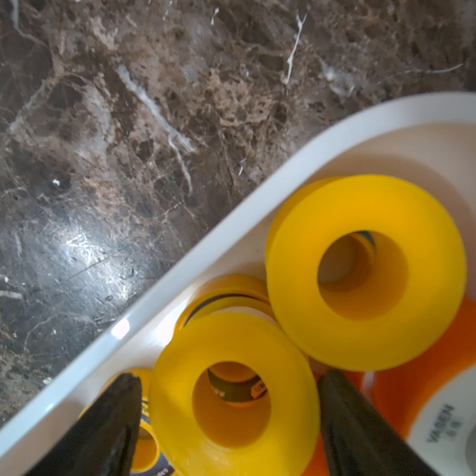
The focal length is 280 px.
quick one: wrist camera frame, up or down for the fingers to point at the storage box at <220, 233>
up
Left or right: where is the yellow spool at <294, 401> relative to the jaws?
right
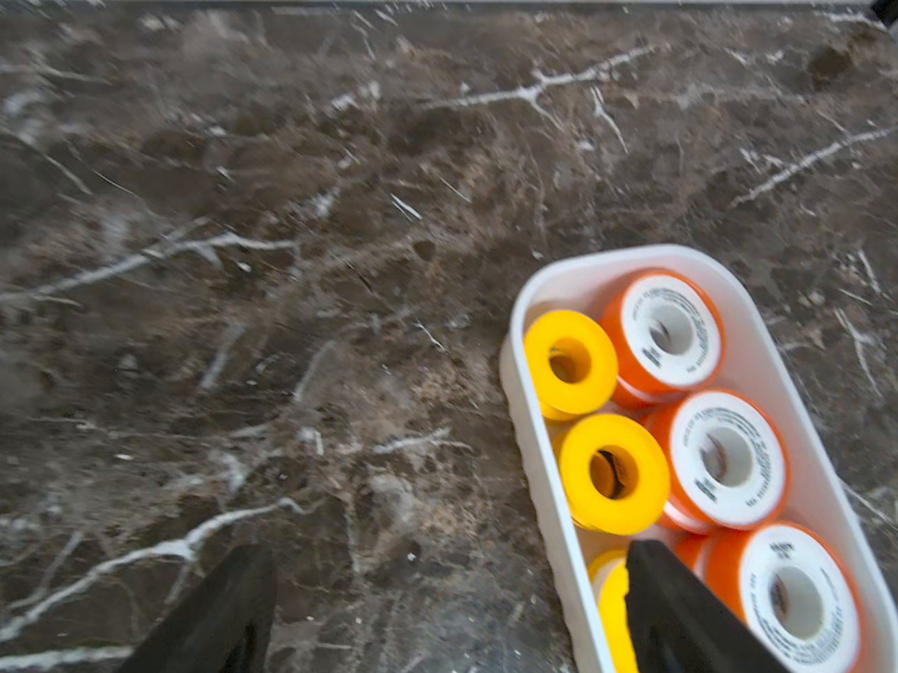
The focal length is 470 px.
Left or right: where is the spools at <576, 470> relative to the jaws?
right
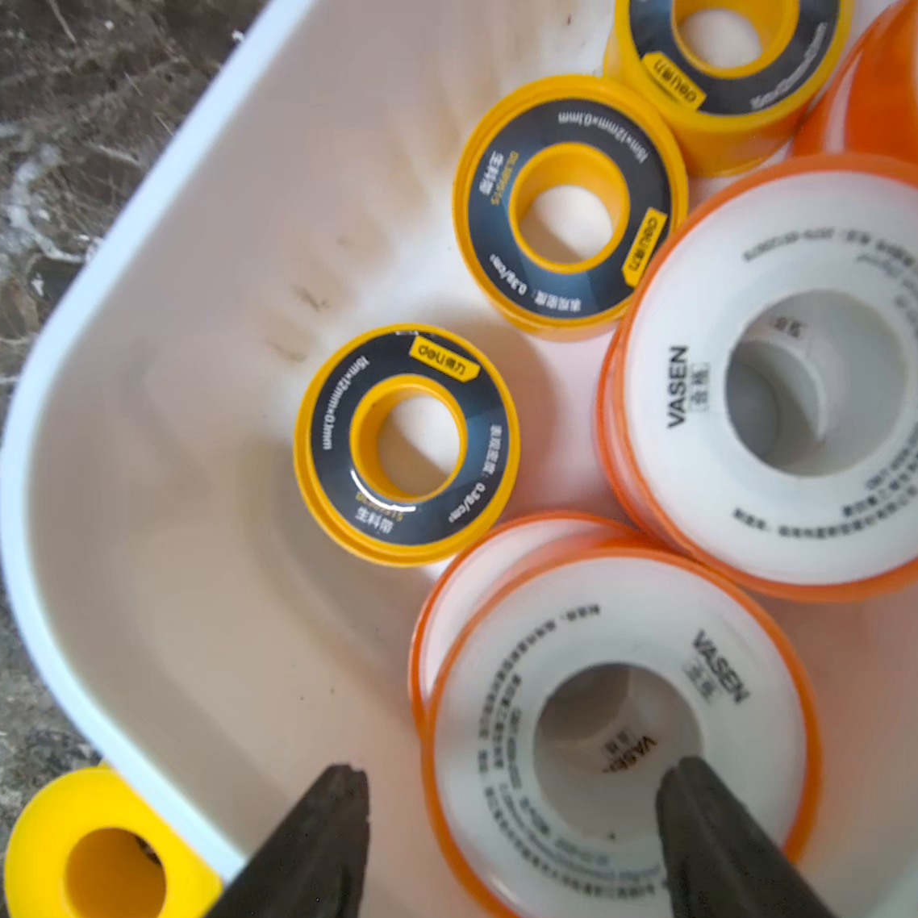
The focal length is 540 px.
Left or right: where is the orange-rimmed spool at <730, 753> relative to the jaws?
right
